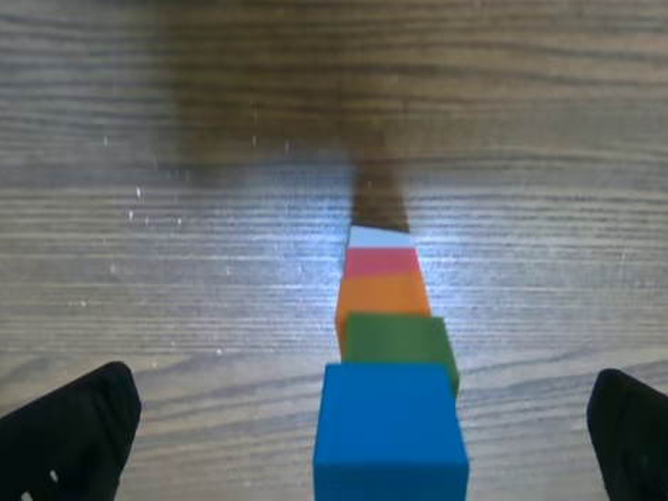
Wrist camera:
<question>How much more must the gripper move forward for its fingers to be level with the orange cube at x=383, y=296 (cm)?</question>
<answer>Roughly 4.0 cm</answer>
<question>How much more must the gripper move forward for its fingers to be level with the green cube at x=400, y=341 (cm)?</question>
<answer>Roughly 1.7 cm</answer>
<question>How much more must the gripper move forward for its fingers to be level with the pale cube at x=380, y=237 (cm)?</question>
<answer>Roughly 9.8 cm</answer>
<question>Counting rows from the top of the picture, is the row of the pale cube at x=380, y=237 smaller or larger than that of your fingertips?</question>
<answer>Smaller</answer>
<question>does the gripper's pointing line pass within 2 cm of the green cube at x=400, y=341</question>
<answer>Yes</answer>
